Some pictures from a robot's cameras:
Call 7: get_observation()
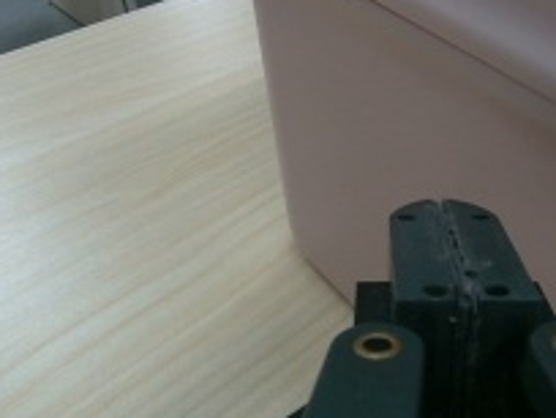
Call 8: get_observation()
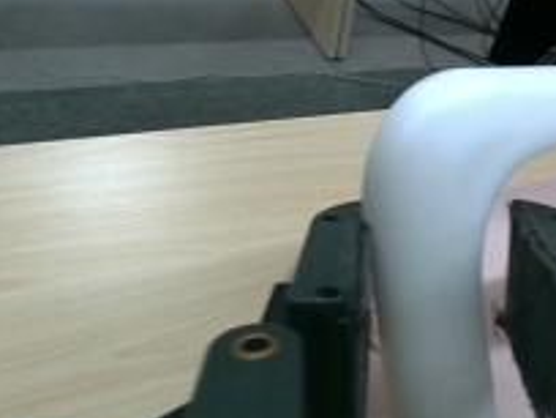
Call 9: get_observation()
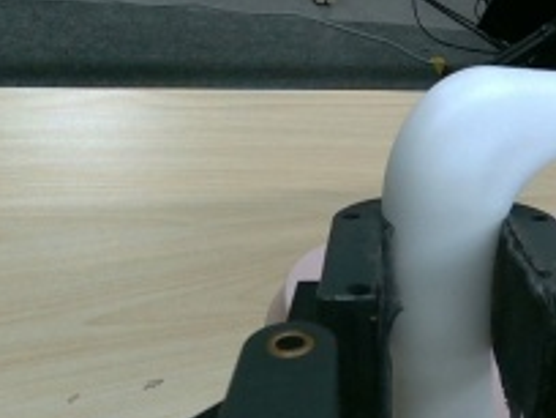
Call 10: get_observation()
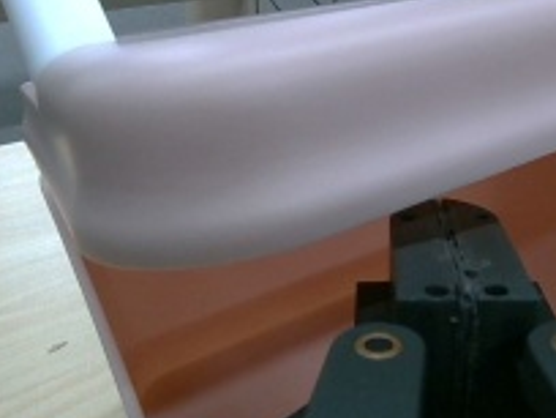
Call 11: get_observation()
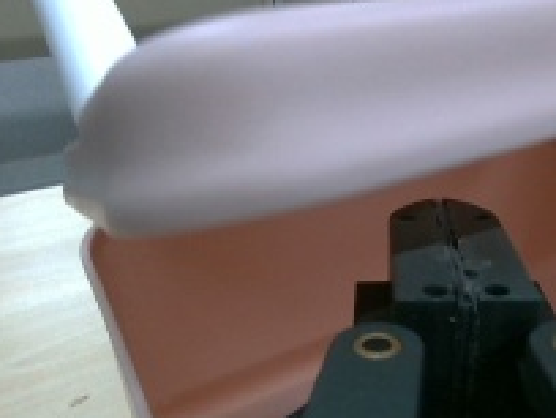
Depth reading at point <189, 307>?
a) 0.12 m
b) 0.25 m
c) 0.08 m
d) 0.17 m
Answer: b
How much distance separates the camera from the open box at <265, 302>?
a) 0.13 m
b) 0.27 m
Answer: b
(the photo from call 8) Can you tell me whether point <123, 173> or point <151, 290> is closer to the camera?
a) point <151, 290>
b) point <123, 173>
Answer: a
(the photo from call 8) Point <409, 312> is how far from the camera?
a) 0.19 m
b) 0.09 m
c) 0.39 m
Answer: b
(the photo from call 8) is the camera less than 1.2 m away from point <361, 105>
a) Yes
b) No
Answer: b
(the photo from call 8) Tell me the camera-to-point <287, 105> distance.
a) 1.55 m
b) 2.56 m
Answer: a
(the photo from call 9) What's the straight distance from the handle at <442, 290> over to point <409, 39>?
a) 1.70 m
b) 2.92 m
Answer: a
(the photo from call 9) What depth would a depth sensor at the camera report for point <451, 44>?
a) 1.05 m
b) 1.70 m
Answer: b
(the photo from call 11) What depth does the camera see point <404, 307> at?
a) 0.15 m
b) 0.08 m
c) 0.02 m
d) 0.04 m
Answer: b
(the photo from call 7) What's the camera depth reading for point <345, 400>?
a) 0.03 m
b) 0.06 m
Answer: b
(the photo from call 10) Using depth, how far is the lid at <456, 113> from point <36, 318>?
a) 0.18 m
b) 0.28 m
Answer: b
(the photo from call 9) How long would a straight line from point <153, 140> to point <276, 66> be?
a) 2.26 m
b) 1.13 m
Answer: b
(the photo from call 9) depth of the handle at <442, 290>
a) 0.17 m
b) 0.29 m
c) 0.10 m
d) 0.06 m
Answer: c
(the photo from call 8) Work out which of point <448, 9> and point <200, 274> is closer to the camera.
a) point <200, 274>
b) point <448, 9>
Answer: a
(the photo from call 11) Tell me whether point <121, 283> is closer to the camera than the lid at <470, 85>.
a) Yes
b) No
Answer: b
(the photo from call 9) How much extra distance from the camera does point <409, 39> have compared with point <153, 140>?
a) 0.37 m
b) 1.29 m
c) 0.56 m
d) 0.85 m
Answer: b
